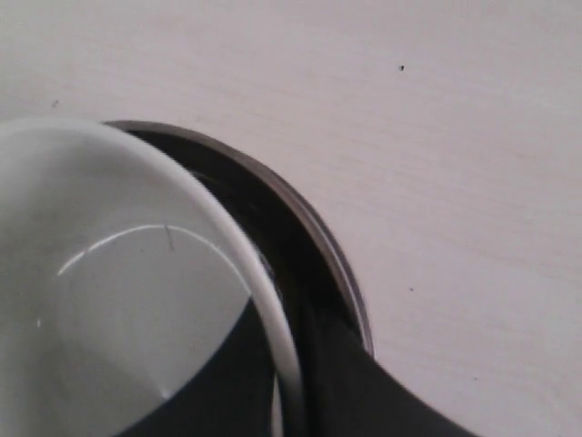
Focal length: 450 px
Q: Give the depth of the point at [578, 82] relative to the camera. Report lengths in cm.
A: 18.1 cm.
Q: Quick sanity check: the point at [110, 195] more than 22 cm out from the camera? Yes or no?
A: No.
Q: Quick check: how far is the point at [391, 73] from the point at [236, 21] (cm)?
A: 7.9 cm.
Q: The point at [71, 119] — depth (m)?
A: 0.229 m.
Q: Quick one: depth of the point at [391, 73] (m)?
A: 0.198 m.
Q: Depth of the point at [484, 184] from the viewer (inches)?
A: 7.2 in.
